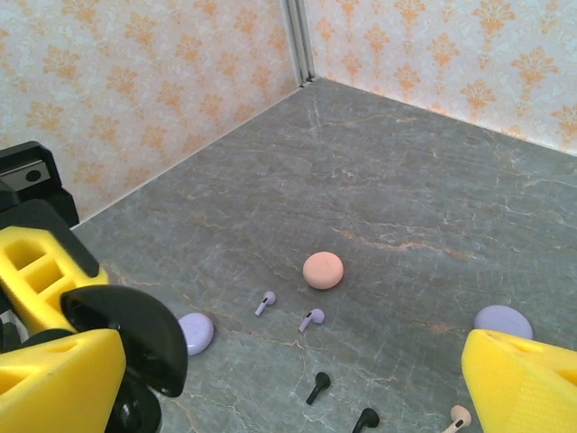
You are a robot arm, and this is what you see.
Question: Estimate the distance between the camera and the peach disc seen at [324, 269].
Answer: It's about 425 mm away.

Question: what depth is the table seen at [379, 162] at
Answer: Around 571 mm.

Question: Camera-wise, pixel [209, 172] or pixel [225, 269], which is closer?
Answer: It looks like pixel [225, 269] is nearer.

